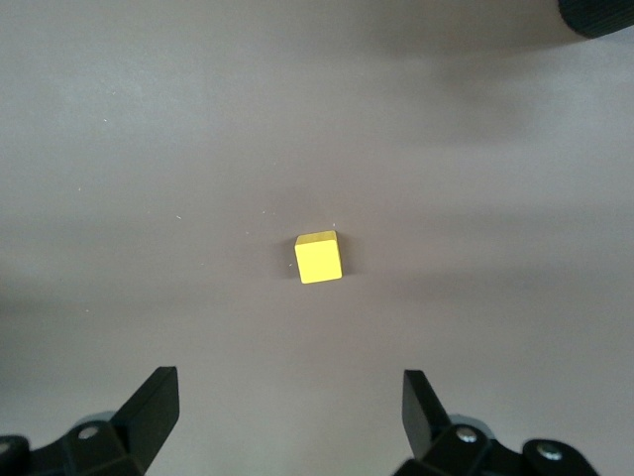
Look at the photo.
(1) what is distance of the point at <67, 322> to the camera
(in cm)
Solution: Approx. 53.8 cm
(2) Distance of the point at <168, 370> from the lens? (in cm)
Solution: Approx. 14.6 cm
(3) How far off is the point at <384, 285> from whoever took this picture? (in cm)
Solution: Approx. 51.6 cm
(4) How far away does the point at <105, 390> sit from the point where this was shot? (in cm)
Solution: Approx. 56.7 cm
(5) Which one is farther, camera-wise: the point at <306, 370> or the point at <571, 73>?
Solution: The point at <306, 370>
